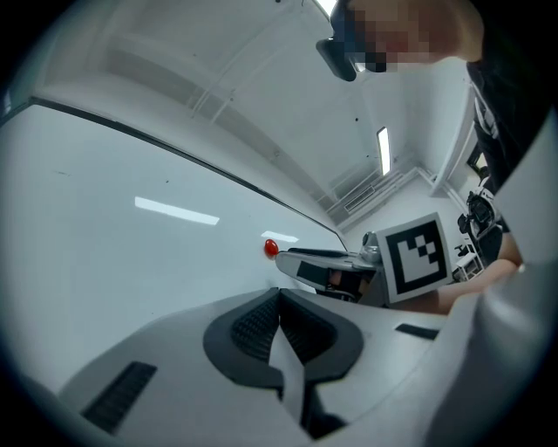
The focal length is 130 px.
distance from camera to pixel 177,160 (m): 0.178
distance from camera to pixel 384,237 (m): 0.093
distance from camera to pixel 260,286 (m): 0.164
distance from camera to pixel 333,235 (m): 0.676
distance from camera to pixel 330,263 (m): 0.127
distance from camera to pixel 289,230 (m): 0.321
